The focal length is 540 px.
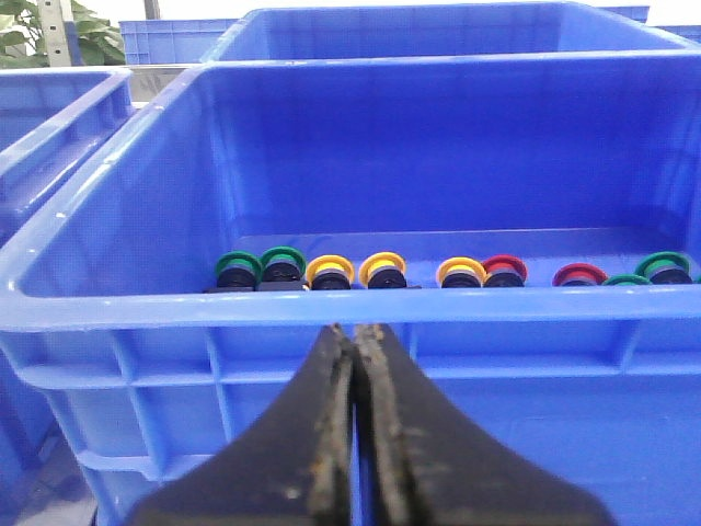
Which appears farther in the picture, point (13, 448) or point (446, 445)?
point (13, 448)

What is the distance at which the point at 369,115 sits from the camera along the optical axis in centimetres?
44.5

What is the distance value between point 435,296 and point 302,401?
9.3 centimetres

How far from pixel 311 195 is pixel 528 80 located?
0.203 m

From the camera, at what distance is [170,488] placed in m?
0.061

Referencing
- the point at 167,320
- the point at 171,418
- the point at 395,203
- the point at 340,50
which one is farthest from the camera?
the point at 340,50

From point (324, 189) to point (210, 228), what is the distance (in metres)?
0.109

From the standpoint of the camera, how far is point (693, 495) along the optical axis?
0.225 metres

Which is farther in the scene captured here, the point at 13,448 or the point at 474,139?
the point at 474,139

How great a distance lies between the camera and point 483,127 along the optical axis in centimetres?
45.2

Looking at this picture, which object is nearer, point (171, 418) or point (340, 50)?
point (171, 418)

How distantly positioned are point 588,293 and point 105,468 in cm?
18.3

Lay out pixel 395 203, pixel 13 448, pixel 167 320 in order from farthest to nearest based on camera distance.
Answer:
pixel 395 203, pixel 13 448, pixel 167 320

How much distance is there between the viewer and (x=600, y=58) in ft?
1.401

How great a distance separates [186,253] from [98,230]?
0.123 metres

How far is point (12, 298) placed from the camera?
17.2 cm

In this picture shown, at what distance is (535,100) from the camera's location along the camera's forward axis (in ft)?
1.449

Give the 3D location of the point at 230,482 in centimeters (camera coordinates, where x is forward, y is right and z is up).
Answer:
(6.2, -1.4, -2.7)

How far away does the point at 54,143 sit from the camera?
312mm

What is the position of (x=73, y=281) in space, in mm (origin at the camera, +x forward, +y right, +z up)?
(221, -113, -16)

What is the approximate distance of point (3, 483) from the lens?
27.7 centimetres

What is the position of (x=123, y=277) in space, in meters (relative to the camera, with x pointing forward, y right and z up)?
(0.266, -0.112, -0.018)
